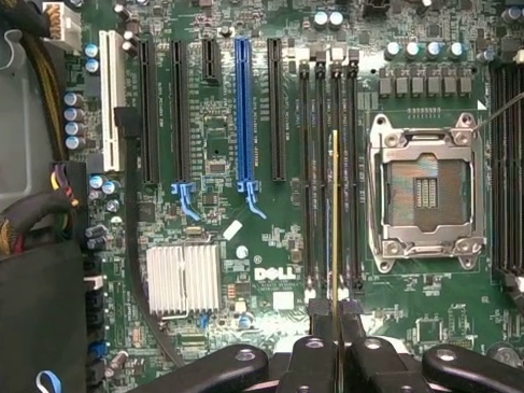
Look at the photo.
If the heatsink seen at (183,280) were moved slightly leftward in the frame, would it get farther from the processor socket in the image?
yes

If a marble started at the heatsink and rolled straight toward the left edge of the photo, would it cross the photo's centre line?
no

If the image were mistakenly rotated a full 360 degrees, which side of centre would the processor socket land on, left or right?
right

